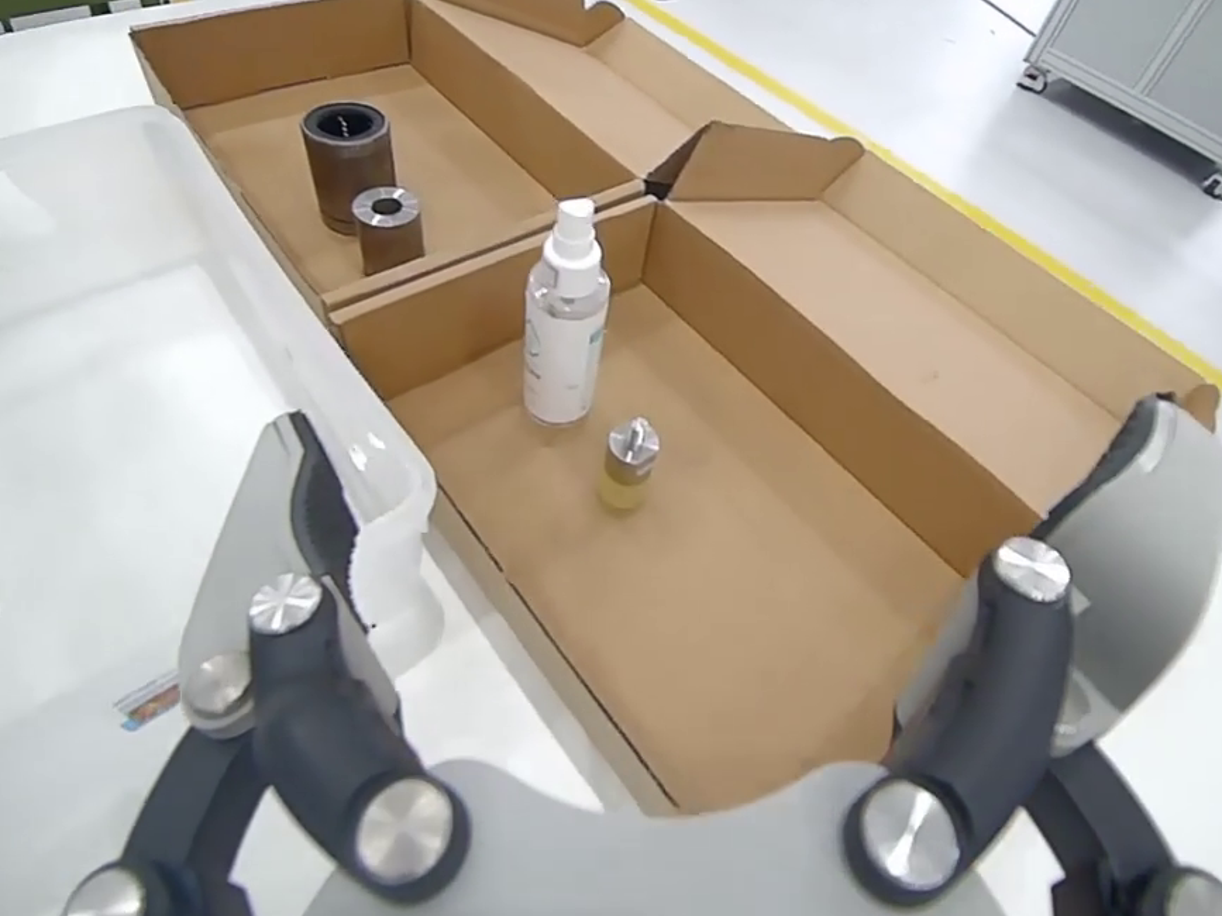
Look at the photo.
Can I get the width of the white spray bottle at pixel [570, 291] in inches? Format: JSON
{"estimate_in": 1.5}
The white spray bottle at pixel [570, 291] and the dark cylinder at pixel [344, 135]: which of them is farther from the lens? Format: JSON
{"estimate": "dark cylinder"}
